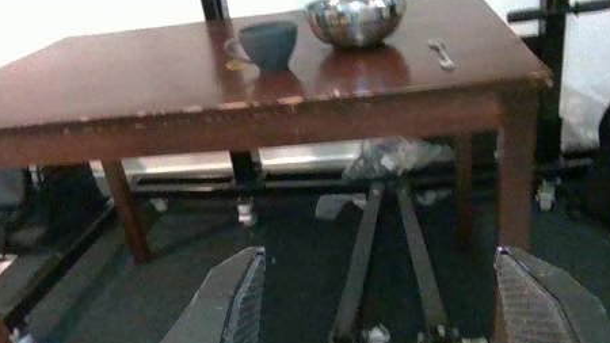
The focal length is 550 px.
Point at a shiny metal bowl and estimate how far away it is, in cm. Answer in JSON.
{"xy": [355, 15], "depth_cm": 81.5}
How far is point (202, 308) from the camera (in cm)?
8.8
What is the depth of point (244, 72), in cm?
83.7
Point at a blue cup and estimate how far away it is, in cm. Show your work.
Pixel: (269, 42)
Endpoints: (260, 23), (260, 68)
Size in pixels = 68 − 23 = 45 px
Physical size ≈ 6.4 cm
Distance from the camera = focal length × physical size ÷ size in pixels = 550 × 6.4 ÷ 45 = 78.2 cm
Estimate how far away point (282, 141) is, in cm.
73.3
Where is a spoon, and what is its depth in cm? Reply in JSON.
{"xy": [439, 50], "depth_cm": 78.8}
